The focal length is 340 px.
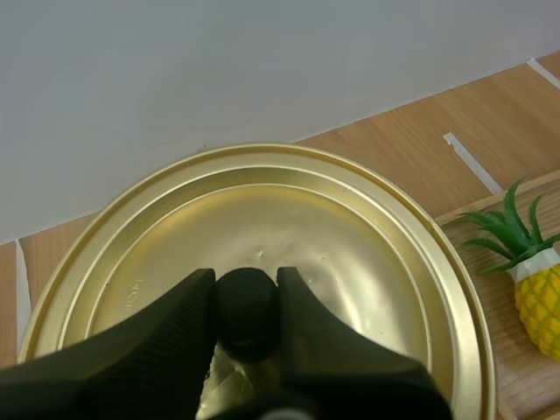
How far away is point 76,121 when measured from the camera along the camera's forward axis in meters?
0.258

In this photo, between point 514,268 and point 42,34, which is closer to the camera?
point 42,34

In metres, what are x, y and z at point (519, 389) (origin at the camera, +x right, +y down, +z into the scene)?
(0.166, 0.129, 0.240)

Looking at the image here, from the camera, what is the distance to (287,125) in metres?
0.356

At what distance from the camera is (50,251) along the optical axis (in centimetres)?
32.7

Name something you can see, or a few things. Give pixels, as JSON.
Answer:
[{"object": "gold lid", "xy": [350, 227]}]

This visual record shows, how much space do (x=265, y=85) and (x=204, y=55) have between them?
63mm

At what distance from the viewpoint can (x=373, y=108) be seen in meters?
0.386

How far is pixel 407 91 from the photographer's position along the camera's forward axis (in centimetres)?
38.4

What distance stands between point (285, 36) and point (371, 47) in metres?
0.091

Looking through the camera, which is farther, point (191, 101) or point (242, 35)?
point (191, 101)

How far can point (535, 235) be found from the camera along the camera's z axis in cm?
24.5

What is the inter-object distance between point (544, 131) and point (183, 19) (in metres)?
0.381

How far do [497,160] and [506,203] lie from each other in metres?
0.122

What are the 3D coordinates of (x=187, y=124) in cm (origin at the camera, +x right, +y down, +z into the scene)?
(-8.8, -7.5, 30.4)

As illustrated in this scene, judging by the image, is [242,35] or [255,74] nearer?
[242,35]

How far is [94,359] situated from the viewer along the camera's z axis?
0.208ft

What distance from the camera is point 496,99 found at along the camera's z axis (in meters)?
0.397
